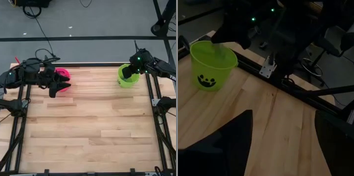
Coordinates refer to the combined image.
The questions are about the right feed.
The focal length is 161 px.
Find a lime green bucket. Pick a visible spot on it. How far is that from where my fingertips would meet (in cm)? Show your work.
Where the fingertips would meet: at (286, 118), depth ~ 11.0 cm
Lime green bucket: at (209, 67), depth ~ 46.9 cm
Ahead = object depth - fingertip depth = 46.9 - 11.0 = 35.9 cm
Right of the fingertips ~ -18.9 cm
Down from the fingertips ~ -8.8 cm
Straight-line distance = sqrt(ahead**2 + right**2 + down**2) = sqrt(35.9**2 + (-18.9)**2 + (-8.8)**2) = 41.5 cm
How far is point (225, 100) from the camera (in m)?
0.561
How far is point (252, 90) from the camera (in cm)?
65.8
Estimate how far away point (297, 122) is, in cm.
64.6
